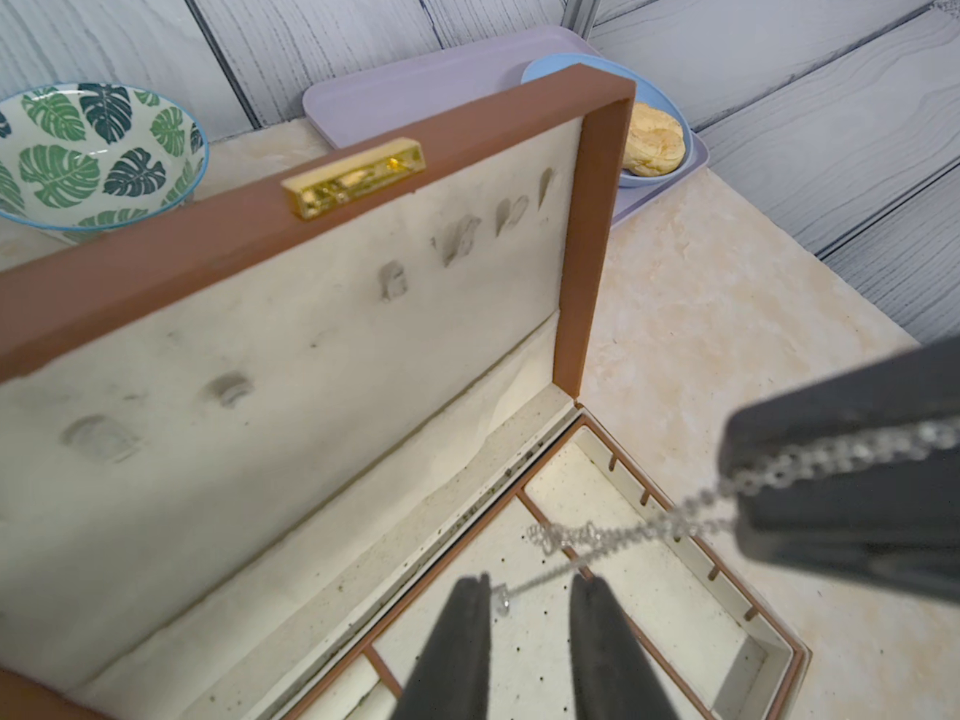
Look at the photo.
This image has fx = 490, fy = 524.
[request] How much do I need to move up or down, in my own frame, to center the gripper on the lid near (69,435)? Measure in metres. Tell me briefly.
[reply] Around 0.022m up, I think.
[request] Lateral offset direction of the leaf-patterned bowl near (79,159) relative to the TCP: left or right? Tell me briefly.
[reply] Looks like left.
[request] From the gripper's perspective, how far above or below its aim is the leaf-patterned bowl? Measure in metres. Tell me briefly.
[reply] Nudge it 0.025m up.
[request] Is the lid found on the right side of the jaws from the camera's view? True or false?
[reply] false
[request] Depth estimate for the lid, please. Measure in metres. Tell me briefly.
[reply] 0.100m, roughly.
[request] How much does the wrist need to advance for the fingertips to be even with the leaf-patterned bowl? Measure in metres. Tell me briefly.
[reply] 0.270m in the pointing direction.
